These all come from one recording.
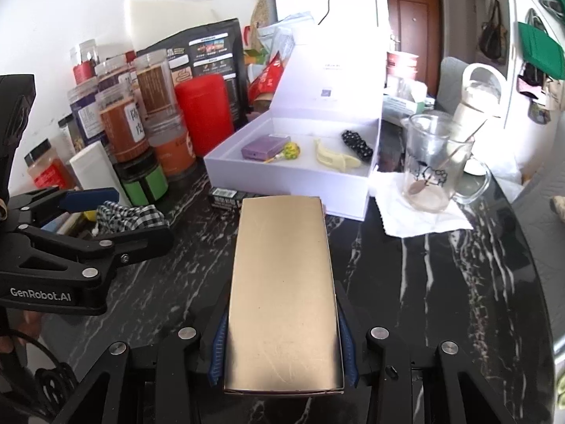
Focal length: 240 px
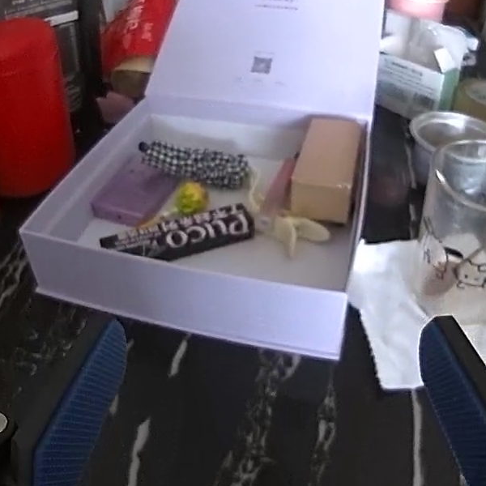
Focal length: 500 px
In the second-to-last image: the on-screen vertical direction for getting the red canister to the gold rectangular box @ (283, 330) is down
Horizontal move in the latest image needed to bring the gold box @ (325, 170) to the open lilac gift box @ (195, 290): left.
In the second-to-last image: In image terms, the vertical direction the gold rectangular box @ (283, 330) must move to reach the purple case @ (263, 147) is up.
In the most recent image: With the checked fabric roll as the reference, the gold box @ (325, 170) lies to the right in the picture.
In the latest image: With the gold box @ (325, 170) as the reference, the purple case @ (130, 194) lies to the left in the picture.
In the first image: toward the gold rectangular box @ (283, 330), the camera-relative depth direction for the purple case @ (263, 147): closer
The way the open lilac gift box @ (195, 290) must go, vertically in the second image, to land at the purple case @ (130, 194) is up.
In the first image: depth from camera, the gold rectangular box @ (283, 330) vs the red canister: closer
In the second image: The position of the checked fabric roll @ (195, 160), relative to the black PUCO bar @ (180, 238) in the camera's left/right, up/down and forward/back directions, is 0.001 metres to the right, 0.062 metres up and 0.068 metres forward.
